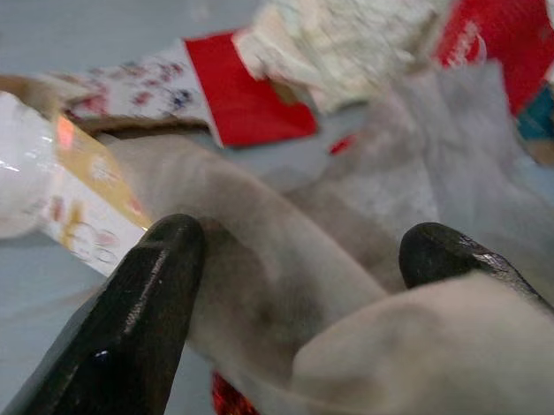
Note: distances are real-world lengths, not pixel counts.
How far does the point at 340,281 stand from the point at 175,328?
4.2 cm

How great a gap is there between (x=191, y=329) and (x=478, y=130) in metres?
0.137

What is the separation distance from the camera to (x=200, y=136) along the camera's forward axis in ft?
0.610

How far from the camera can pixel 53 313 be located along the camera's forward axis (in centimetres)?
11.4

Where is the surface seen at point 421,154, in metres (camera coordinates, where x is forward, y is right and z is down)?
(0.146, 0.059, -0.022)

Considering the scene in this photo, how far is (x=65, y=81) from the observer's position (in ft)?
0.677

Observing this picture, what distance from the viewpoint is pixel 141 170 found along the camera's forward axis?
11.6 centimetres

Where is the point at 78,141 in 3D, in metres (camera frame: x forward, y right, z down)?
(0.129, -0.071, -0.024)

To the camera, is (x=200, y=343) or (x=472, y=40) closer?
(x=200, y=343)

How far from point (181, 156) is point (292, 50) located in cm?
11.6

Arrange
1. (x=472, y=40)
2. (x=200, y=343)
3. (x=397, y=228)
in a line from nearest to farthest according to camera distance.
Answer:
(x=200, y=343) < (x=397, y=228) < (x=472, y=40)

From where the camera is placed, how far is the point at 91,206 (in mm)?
125

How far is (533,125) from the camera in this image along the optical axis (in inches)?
7.18

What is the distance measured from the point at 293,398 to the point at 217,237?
0.152 feet

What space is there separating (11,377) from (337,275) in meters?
0.097

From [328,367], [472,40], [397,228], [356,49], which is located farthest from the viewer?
[356,49]

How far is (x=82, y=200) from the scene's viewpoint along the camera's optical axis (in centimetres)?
12.6

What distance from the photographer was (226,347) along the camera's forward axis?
88 millimetres

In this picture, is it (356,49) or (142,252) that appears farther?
(356,49)

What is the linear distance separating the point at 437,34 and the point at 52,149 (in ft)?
0.595

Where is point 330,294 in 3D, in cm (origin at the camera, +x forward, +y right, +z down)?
(9.2, 1.4, 2.2)

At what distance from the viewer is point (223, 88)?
202mm

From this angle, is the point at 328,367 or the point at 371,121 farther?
the point at 371,121
